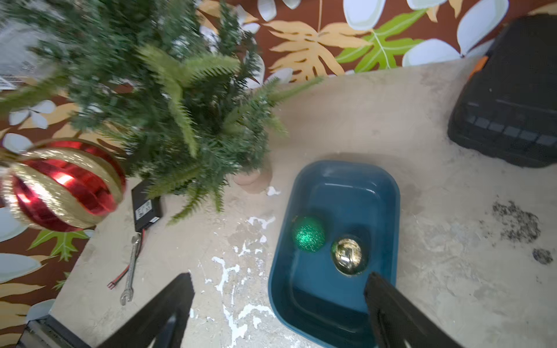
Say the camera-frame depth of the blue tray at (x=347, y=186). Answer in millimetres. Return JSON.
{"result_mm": 378}
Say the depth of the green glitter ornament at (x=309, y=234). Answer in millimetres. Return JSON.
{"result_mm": 314}
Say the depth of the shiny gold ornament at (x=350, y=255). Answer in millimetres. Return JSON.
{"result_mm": 287}
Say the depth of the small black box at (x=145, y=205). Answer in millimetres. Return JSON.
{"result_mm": 529}
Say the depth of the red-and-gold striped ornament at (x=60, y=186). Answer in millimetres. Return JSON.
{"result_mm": 144}
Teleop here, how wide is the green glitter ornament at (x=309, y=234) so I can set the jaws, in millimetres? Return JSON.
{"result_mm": 54}
